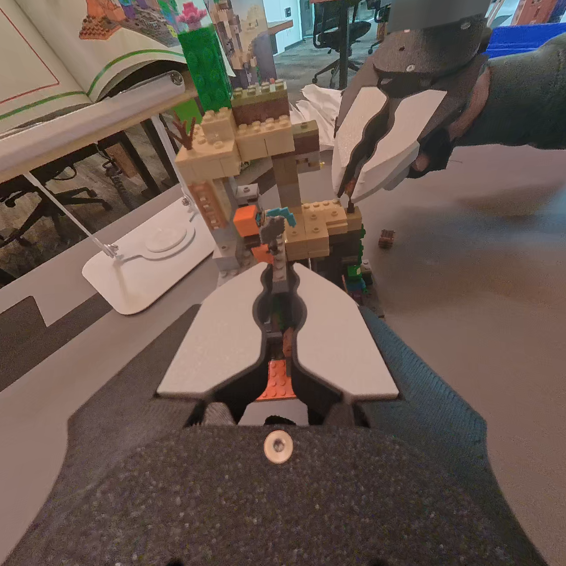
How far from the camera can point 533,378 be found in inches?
7.12

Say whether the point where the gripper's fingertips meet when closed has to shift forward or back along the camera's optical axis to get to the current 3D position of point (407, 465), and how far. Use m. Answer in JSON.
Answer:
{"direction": "back", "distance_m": 0.097}

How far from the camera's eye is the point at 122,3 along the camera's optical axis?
0.638 ft

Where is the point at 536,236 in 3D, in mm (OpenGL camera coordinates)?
(279, 51, -261)

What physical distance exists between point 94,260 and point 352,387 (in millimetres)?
427

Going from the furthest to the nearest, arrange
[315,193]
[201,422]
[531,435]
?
[315,193]
[531,435]
[201,422]

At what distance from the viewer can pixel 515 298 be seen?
222 millimetres

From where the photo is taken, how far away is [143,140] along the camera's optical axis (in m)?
2.826

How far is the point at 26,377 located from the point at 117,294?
118 millimetres

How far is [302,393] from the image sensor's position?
7.4 cm

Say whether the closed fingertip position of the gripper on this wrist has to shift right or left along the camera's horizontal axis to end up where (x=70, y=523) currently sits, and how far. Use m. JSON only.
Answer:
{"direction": "left", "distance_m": 0.034}

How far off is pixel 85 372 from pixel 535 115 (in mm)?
495

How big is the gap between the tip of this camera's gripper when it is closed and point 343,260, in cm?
10.9

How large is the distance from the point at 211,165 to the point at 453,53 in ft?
0.619

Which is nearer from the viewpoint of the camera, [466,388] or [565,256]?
[466,388]

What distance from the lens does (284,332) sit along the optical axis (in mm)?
206

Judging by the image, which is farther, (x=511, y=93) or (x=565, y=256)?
(x=565, y=256)

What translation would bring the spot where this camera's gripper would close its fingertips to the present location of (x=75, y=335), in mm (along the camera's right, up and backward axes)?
(-244, -71, -137)

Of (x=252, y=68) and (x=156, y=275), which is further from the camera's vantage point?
(x=252, y=68)

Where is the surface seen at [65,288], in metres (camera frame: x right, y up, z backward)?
(-0.307, -0.008, -0.336)

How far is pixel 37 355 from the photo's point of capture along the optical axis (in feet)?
0.889

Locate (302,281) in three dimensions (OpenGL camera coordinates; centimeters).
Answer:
(0.9, 0.1, -10.9)

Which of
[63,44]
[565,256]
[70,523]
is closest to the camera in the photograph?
[70,523]

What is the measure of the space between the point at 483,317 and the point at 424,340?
0.195 feet

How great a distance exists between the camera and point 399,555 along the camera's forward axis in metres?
0.037

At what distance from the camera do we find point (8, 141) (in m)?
0.187

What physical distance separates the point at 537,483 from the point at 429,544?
19.2cm
